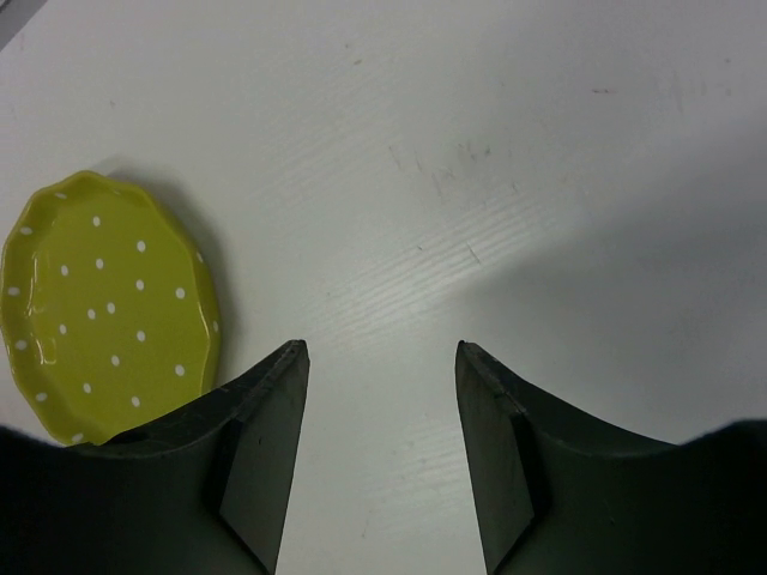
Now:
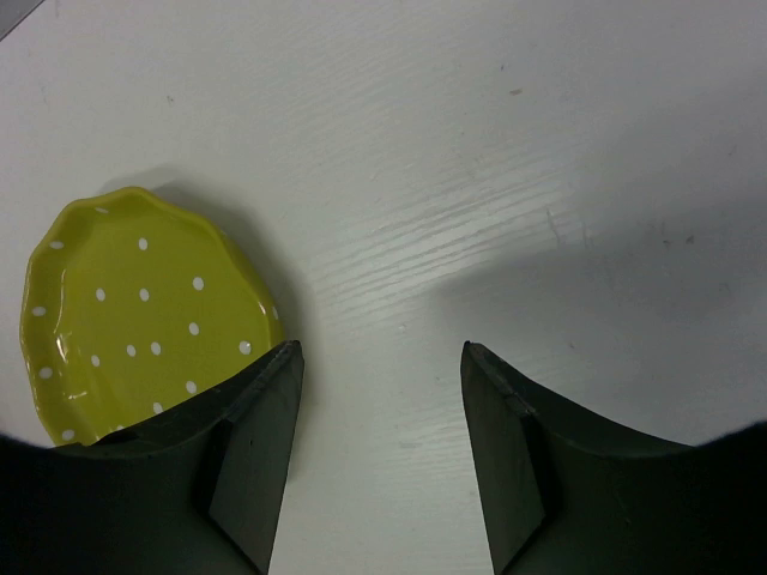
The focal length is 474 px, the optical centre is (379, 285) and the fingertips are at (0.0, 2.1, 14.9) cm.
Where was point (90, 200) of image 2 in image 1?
[55, 186]
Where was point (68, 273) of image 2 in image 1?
[38, 257]
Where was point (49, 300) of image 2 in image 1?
[21, 281]
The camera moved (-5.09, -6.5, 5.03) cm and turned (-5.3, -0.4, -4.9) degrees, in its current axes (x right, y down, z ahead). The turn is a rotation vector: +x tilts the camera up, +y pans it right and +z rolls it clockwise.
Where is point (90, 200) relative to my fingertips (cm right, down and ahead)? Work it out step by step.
Match in image 1: (55, 186)
Lens distortion: small
With the camera's turn undone = (55, 186) rotated by (5.3, 0.4, 4.9) degrees = (63, 112)
Parallax in y = 112 - 200 = -88 px
Pixels from centre = 112 - 285 = -173 px
Depth = (focal length * move down - pixels from centre * move ahead) / parallax = (474 * (-6.5) - (-173) * 5.03) / (-88) = (-3081 - (-870.19)) / (-88) = -2210.81 / (-88) = 25.1 cm
Right of the camera ~ -15.5 cm
Down from the camera ~ -4.6 cm
Offset = (right, down, depth) - fingertips = (-15.5, -4.6, 25.1) - (0.0, 2.1, 14.9) = (-15.5, -6.7, 10.2) cm
Is that point where the fingertips would close? no
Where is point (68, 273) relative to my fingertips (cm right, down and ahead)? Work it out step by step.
Match in image 1: (38, 257)
Lens distortion: small
With the camera's turn undone = (38, 257) rotated by (5.3, 0.4, 4.9) degrees = (44, 184)
Parallax in y = 184 - 273 = -89 px
Pixels from centre = 184 - 285 = -101 px
Depth = (focal length * move down - pixels from centre * move ahead) / parallax = (474 * (-6.5) - (-101) * 5.03) / (-89) = (-3081 - (-508.03)) / (-89) = -2572.97 / (-89) = 28.9 cm
Right of the camera ~ -19.2 cm
Down from the camera ~ -0.7 cm
Offset = (right, down, depth) - fingertips = (-19.2, -0.7, 28.9) - (0.0, 2.1, 14.9) = (-19.2, -2.8, 14.0) cm
Is that point where the fingertips would close? no
